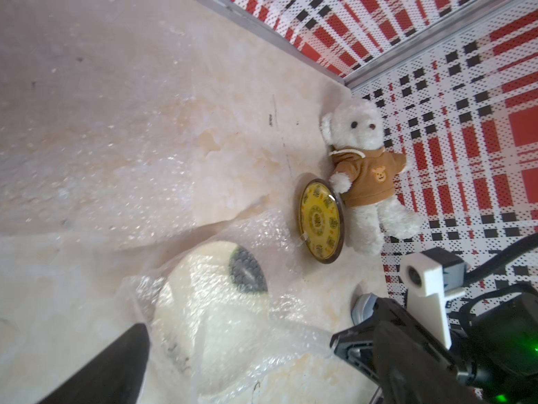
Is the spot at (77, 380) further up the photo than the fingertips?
No.
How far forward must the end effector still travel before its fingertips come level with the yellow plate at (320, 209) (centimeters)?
Depth-wise, along the approach, the yellow plate lies in front of the fingers by 34.3 cm.
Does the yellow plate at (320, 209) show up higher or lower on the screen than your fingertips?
In the picture, the yellow plate at (320, 209) appears higher than the fingertips.
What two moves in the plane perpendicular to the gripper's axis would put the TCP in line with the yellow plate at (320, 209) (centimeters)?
The in-plane displacement from the gripper axis to the yellow plate at (320, 209) amounts to 11.8 cm to the right and 12.6 cm down.
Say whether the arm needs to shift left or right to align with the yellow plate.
With respect to the fingers, the yellow plate is located on the right.
